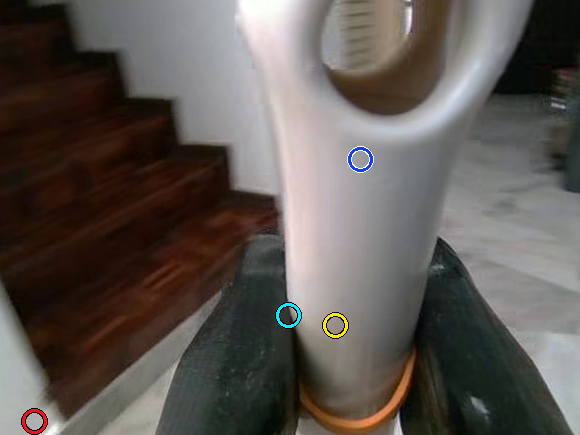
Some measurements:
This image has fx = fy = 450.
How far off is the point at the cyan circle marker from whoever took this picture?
6.7 cm

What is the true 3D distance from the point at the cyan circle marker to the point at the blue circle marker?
2.5 cm

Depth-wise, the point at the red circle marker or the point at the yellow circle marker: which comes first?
the point at the yellow circle marker

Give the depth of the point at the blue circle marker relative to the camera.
6.1 cm

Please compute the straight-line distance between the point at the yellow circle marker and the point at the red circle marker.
105.8 cm

